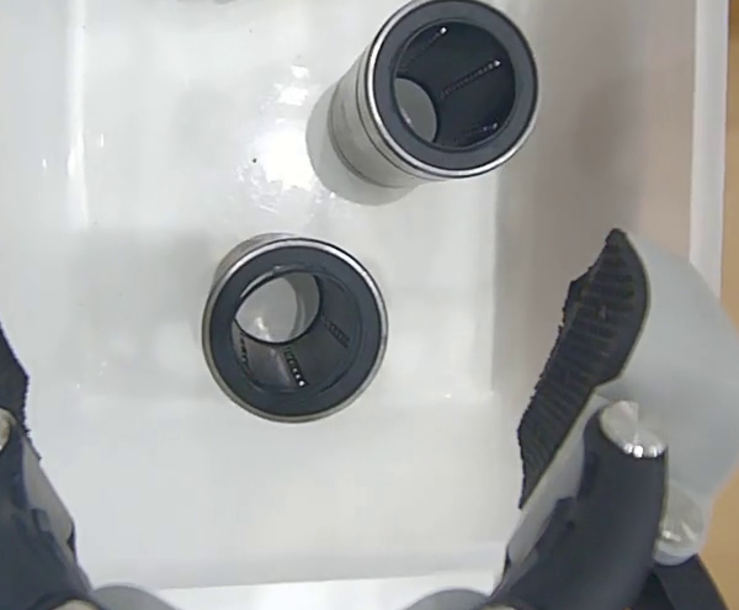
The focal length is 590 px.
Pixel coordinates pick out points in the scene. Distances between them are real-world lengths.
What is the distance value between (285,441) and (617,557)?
177 millimetres

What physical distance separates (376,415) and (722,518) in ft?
0.56

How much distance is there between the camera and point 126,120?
0.678 ft

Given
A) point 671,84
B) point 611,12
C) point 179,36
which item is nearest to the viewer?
point 671,84

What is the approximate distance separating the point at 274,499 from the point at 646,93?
195mm

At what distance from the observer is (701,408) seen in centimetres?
8.8

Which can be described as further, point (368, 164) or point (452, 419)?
point (452, 419)

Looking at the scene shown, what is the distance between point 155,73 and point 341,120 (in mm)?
75

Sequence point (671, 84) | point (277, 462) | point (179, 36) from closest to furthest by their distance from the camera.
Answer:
1. point (671, 84)
2. point (179, 36)
3. point (277, 462)

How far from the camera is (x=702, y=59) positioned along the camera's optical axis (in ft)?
0.47

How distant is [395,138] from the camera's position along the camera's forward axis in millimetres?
158

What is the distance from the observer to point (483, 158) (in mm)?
165

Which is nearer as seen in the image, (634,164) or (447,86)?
(634,164)

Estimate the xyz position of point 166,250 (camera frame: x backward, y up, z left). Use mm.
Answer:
(-217, 20, 77)

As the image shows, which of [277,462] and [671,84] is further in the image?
[277,462]

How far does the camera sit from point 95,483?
223 millimetres

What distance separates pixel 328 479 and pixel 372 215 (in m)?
0.11

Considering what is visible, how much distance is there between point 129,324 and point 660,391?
0.611 feet

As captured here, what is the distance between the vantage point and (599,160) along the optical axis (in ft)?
0.62

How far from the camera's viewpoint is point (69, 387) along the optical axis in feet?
0.70

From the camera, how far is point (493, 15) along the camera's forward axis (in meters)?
0.16

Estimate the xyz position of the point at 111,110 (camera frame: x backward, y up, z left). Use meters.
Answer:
(-0.205, 0.072, 0.096)

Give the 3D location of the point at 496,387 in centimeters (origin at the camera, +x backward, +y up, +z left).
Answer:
(-25.3, -3.4, -5.1)
